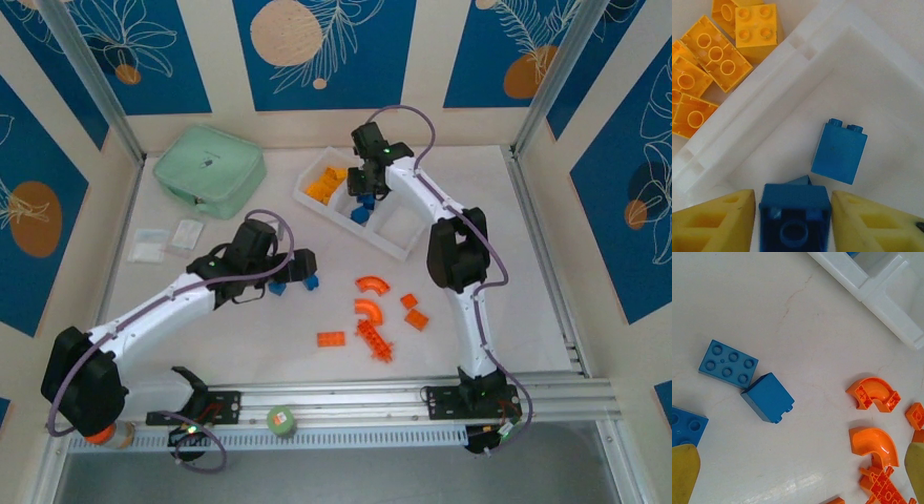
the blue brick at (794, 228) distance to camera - 8 centimeters
